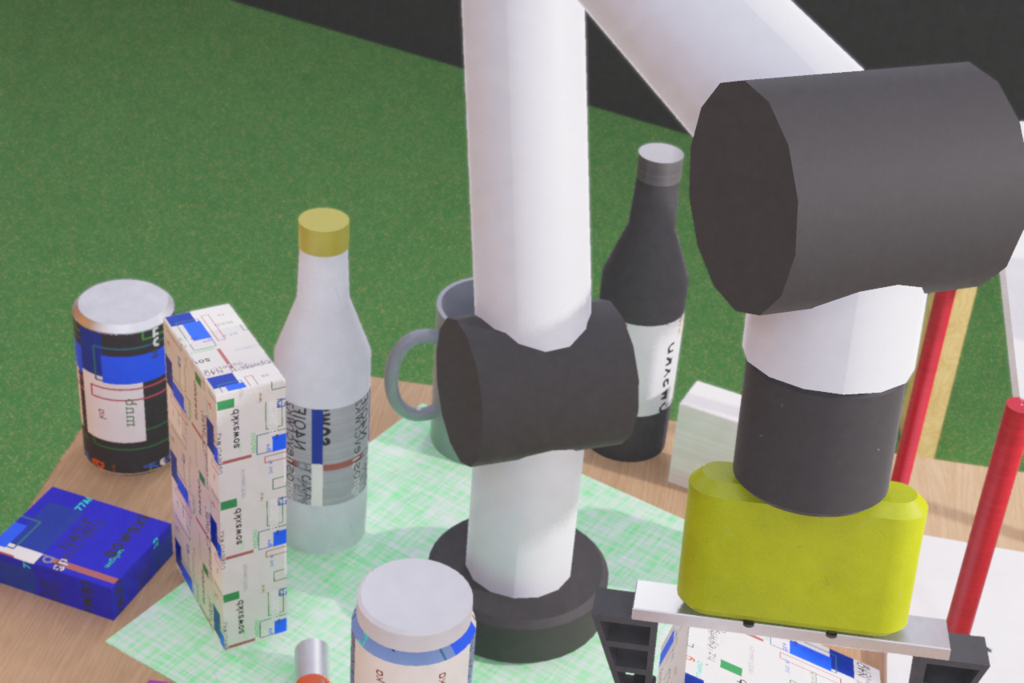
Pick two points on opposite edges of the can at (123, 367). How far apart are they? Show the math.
Physical size ≈ 13.3 cm
Opposite edges: (123, 280), (123, 475)
Size in pixels = 475 - 280 = 195 px
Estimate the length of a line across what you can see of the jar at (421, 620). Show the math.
Physical size ≈ 6.5 cm
Opposite edges: (351, 620), (475, 620)
Size in pixels = 475 - 351 = 124 px
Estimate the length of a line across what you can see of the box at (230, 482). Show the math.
Physical size ≈ 20.6 cm
Opposite edges: (221, 306), (239, 646)
Size in pixels = √((239 - 221)² + (646 - 306)²) = 340 px
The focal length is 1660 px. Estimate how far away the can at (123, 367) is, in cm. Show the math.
Distance = focal length · physical size / size in pixels = 1660 · 13.3 / 195 = 113.2 cm
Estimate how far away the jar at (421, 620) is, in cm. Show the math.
Distance = focal length · physical size / size in pixels = 1660 · 6.5 / 124 = 87.0 cm
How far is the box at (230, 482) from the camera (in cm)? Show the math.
Distance = focal length · physical size / size in pixels = 1660 · 20.6 / 340 = 100.6 cm
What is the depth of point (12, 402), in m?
2.734
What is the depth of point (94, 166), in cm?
346.0
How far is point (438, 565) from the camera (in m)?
0.887
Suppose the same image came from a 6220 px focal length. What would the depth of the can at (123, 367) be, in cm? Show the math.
Distance = focal length · physical size / size in pixels = 6220 · 13.3 / 195 = 424.2 cm
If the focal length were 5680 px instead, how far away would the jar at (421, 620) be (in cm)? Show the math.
Distance = focal length · physical size / size in pixels = 5680 · 6.5 / 124 = 297.7 cm
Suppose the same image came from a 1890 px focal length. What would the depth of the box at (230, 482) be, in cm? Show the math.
Distance = focal length · physical size / size in pixels = 1890 · 20.6 / 340 = 114.5 cm
